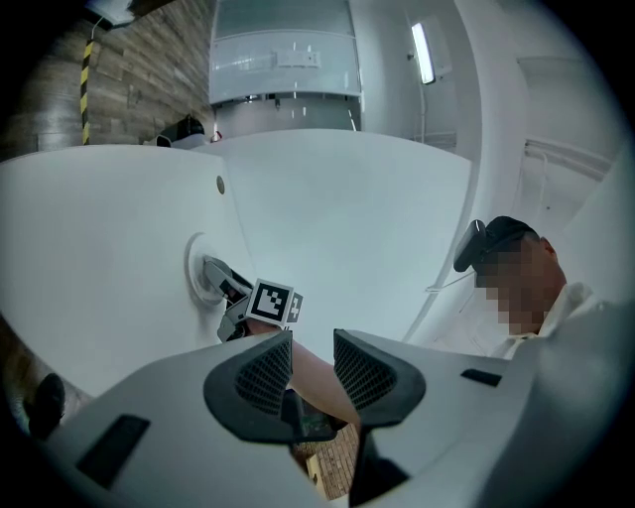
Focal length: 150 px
Between the plate at pixel x=195, y=270 and the point at x=402, y=153, how much farther out is the latter in centimetres?

31.8

Is it the point at x=442, y=203 or the point at x=238, y=187 that's closer to the camera?

point at x=238, y=187

which of the point at x=370, y=125 and the point at x=414, y=249 does the camera see from farther away

point at x=370, y=125

Which lies at the greater depth: the point at x=220, y=315 or the point at x=250, y=270?

point at x=250, y=270

